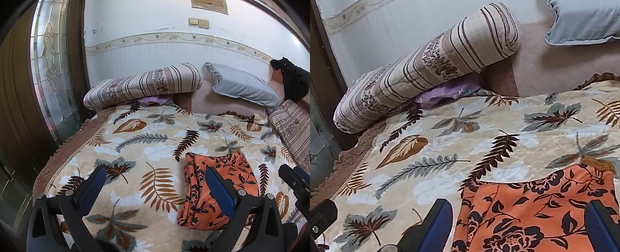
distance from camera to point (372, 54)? Depth: 122.1 centimetres.
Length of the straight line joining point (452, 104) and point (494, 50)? It's about 23.5 centimetres.
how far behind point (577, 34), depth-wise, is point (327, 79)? About 54.8 centimetres further away.
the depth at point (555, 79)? 70.2 centimetres.
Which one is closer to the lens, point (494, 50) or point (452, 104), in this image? Point (494, 50) is closer to the camera.
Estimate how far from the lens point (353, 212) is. About 51.9 centimetres.
